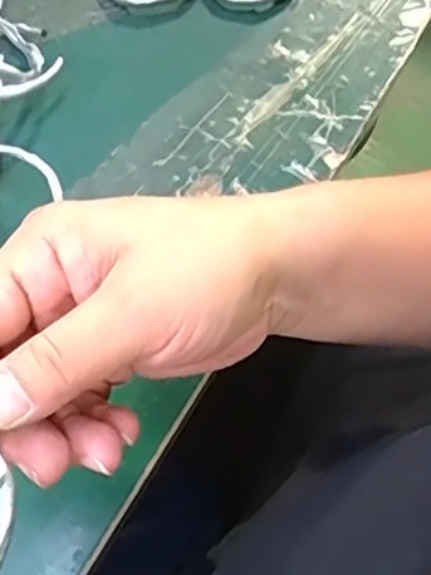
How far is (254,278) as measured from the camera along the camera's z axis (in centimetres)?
22.3

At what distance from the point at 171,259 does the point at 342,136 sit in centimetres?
18.6

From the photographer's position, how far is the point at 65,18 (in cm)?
38.6

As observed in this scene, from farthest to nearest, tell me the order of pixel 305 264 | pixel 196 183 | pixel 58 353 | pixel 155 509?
pixel 155 509 → pixel 196 183 → pixel 305 264 → pixel 58 353

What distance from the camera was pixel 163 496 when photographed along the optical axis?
0.493 m

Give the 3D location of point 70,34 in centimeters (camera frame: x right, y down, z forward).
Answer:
(-7.8, -13.7, 38.1)

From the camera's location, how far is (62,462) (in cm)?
21.6

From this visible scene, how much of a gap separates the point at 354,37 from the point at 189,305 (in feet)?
0.808

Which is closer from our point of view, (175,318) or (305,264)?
(175,318)

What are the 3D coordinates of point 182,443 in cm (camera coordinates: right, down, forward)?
(-2.2, 10.7, 49.7)

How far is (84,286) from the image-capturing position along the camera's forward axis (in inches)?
8.49

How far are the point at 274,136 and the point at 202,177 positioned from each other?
45 mm

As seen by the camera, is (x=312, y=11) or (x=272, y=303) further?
(x=312, y=11)

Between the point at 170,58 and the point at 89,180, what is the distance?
85 mm

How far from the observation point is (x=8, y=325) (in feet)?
0.700

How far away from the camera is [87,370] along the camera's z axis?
0.204m

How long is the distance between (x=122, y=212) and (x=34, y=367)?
52 millimetres

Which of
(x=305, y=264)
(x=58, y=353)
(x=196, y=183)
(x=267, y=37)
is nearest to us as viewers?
(x=58, y=353)

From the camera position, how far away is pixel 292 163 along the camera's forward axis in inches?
13.89

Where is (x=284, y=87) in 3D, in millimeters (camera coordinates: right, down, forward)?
(36, -106, 373)

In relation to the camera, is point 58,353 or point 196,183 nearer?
point 58,353

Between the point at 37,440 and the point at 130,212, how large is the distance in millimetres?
73

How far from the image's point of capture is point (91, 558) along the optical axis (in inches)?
10.94
